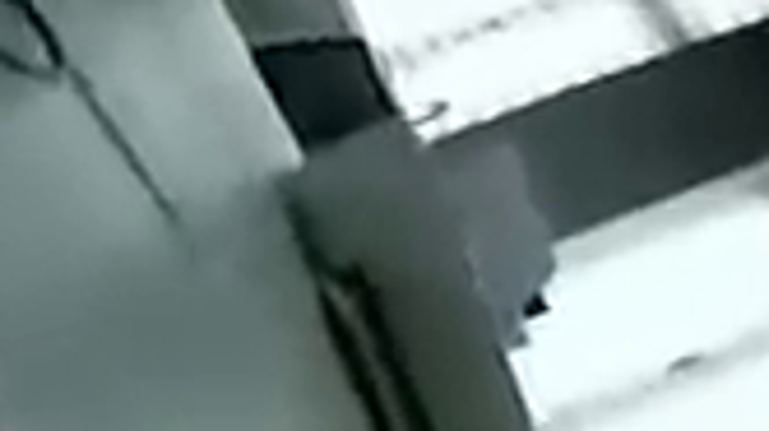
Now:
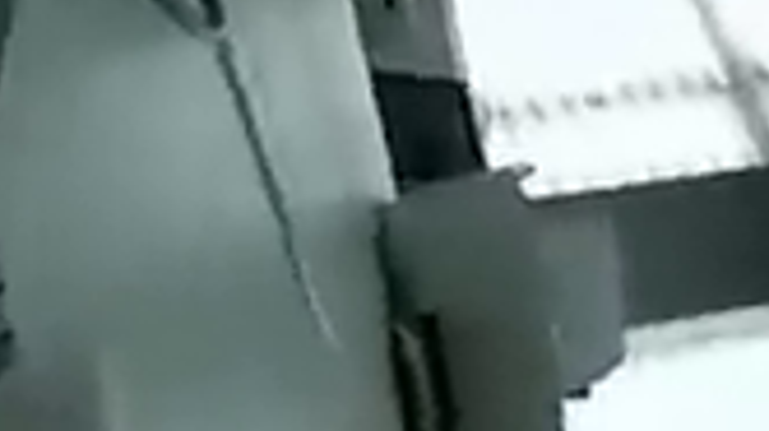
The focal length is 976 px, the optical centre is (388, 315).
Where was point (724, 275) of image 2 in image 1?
[653, 165]
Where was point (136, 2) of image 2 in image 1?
out of view
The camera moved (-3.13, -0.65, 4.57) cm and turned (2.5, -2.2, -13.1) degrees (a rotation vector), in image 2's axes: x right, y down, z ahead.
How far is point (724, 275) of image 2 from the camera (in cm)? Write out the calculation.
Same point in image 1: (653, 165)
Lens distortion: too large to triangulate
Depth ≈ 310.9 cm
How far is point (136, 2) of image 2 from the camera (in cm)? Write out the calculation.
Same point in image 1: out of view, so can't triangulate
Depth ≈ 28.7 cm
